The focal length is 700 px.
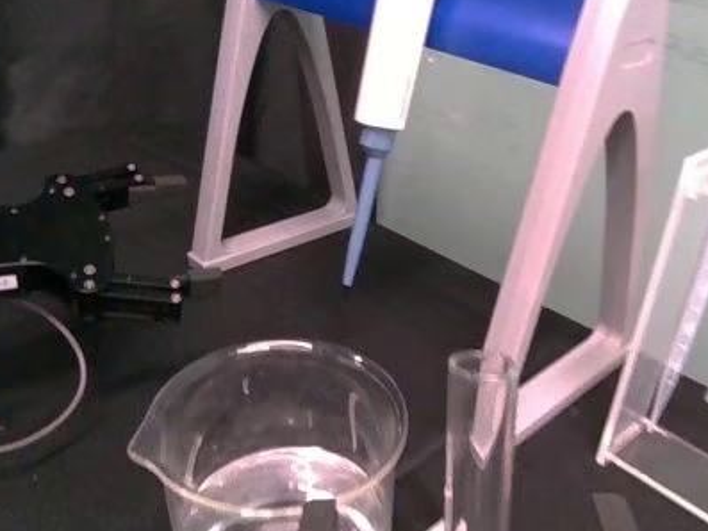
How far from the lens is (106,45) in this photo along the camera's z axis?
2.632ft

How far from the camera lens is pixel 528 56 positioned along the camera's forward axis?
348 millimetres

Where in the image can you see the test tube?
(478,490)

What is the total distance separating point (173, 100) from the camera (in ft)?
2.878

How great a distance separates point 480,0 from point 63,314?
1.140 feet

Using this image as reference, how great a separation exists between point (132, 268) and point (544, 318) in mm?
326

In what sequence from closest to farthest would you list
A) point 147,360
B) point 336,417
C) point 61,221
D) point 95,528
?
1. point 336,417
2. point 95,528
3. point 61,221
4. point 147,360

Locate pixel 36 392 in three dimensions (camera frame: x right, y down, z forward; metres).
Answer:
(-0.194, 0.079, 0.442)

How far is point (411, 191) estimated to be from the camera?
1032 mm

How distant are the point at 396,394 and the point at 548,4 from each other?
20.3 cm

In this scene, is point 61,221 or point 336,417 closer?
point 336,417

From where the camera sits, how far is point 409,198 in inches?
41.02

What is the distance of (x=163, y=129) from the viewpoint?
83.8 cm

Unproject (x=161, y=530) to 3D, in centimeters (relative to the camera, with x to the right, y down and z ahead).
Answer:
(-9.7, 13.5, 35.7)

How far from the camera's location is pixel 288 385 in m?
0.303

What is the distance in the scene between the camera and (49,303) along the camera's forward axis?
50.9 centimetres

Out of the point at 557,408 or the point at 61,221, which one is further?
the point at 557,408

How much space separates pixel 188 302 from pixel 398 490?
9.04 inches
